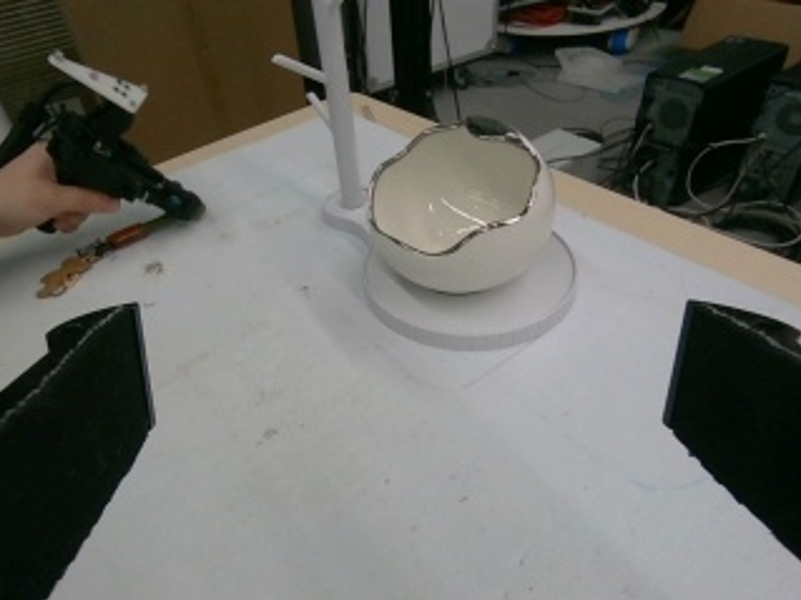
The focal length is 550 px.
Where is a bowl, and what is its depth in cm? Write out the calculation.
Location: (460, 209)
Opposite edges: (370, 205), (553, 205)
Apparent size = 553 - 370 = 183 px
Actual size: about 12.9 cm
Depth = focal length * actual size / apparent size = 550 * 12.9 / 183 = 38.8 cm
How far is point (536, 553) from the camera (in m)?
0.274
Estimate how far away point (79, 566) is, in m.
0.299
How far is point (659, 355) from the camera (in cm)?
36.1
